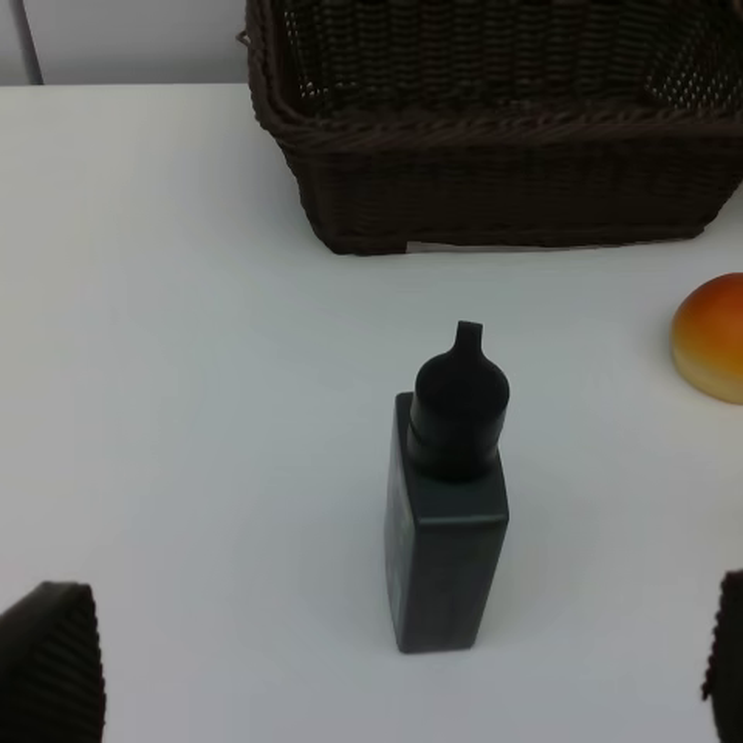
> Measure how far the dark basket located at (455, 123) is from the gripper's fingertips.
36.4 cm
